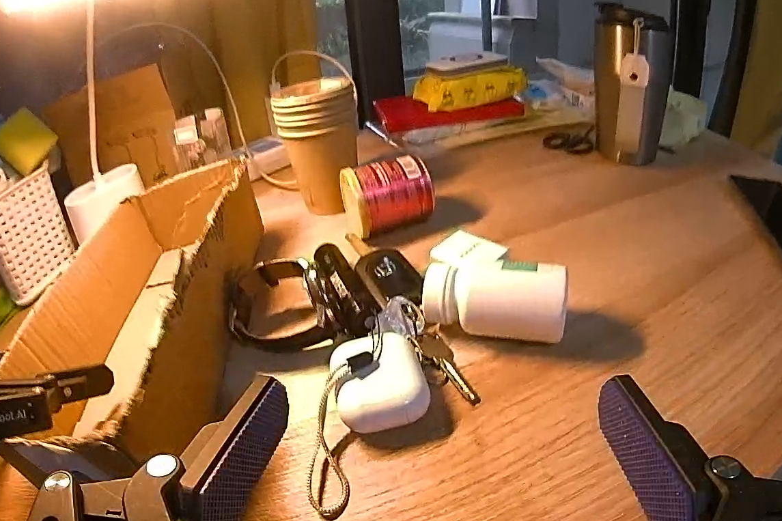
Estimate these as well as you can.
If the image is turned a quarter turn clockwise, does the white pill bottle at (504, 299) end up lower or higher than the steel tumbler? Higher
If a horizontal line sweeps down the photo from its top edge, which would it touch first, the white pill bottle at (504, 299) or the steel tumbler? The steel tumbler
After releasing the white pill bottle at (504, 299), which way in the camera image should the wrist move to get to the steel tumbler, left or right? Right
